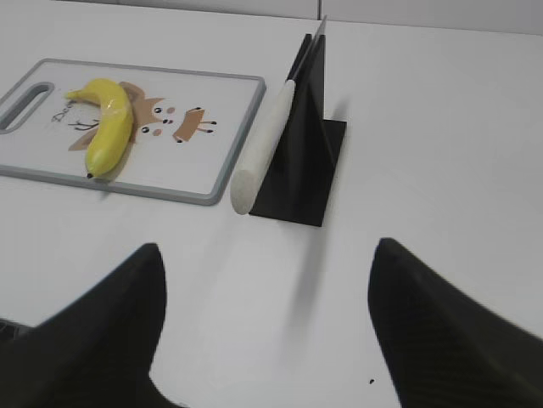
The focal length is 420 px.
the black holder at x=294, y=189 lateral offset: Right by 30mm
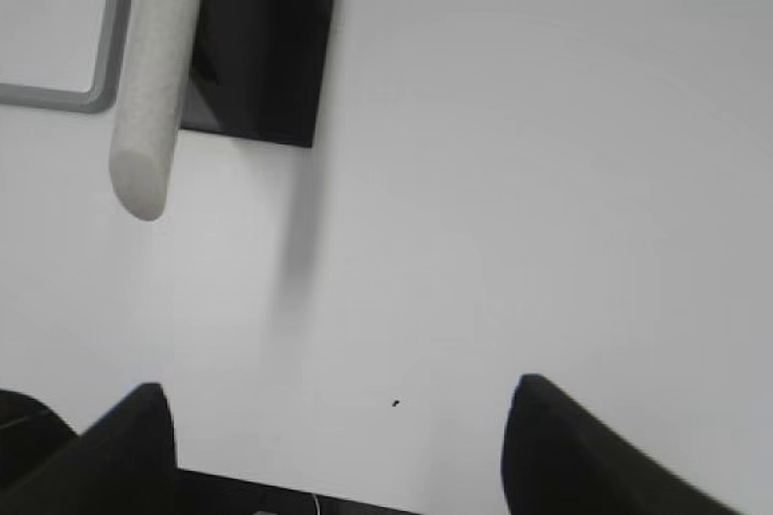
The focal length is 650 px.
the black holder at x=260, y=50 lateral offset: Left by 36mm
